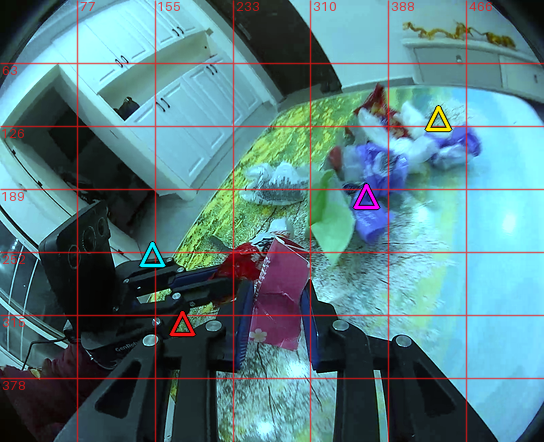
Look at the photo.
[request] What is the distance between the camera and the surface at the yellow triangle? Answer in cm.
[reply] 18.5 cm
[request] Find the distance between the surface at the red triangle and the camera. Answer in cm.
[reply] 23.1 cm
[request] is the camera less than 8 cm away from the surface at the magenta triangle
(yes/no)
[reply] No
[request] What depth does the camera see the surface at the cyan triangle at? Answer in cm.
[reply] 165.4 cm
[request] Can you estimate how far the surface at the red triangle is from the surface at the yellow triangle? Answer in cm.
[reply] 43.1 cm
